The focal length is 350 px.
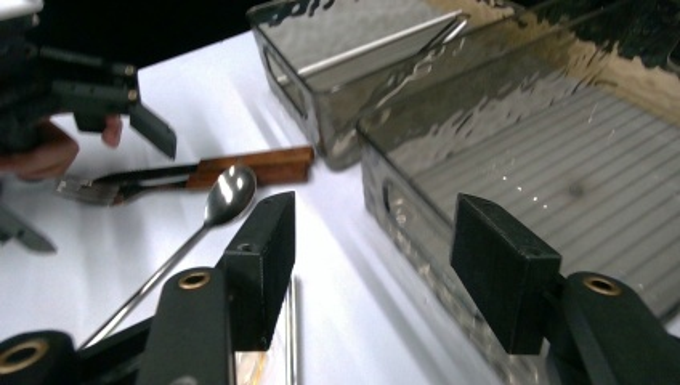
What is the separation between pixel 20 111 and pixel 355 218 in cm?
22.0

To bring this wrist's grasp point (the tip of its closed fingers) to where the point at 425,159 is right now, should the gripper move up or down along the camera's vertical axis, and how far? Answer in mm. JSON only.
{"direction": "up", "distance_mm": 31}

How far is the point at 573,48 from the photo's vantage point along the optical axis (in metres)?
0.258

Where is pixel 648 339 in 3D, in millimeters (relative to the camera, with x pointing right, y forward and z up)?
(47, 53, -22)

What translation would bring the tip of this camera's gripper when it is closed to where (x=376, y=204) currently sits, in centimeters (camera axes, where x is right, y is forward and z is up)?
(1.5, 11.4, -0.1)

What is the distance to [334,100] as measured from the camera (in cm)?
22.3

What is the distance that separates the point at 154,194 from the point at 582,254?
0.313 metres

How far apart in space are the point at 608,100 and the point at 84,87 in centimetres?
40.2

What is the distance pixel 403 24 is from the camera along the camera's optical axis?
1.289 feet

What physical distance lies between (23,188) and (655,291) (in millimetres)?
480

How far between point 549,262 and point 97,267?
284mm

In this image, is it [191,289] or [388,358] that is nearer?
[191,289]

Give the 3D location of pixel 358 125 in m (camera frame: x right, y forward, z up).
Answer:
(0.010, 0.192, 0.036)

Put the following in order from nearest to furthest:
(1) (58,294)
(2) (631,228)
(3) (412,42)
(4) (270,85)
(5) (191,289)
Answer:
1. (5) (191,289)
2. (2) (631,228)
3. (1) (58,294)
4. (4) (270,85)
5. (3) (412,42)

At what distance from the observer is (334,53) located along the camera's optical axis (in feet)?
1.234

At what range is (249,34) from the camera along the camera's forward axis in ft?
1.478

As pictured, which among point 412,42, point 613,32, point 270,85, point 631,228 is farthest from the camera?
point 412,42

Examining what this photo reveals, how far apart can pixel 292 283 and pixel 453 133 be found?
154 millimetres

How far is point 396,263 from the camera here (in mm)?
221

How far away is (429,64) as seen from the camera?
0.799ft

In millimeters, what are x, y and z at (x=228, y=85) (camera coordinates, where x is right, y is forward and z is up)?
(-121, 379, 116)

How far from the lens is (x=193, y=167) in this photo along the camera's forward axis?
292 mm

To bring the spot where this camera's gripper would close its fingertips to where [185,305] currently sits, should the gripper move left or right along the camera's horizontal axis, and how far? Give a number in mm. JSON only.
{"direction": "left", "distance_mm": 35}

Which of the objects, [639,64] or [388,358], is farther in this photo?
[639,64]

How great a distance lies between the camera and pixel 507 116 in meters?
0.277

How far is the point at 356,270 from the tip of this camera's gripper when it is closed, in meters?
0.118

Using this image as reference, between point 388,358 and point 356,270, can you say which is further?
point 356,270
